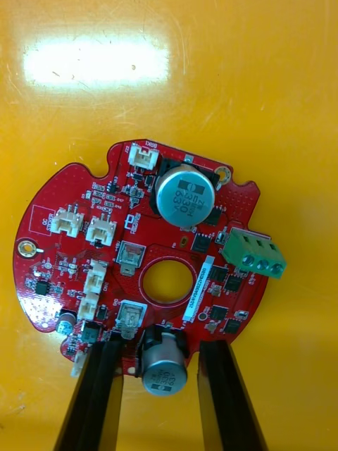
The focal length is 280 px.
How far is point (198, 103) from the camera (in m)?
0.091
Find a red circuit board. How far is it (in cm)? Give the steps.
Position in the image: (54, 257)
Endpoints: (28, 207), (256, 307)
Span in the image = √((256 - 28)² + (307 - 207)²) = 249 px
True span ≈ 9.0 cm
Depth = focal length × true span / span in the image = 280 × 9.0 / 249 = 10.1 cm
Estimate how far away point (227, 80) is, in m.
0.088
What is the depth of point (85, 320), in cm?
10.5
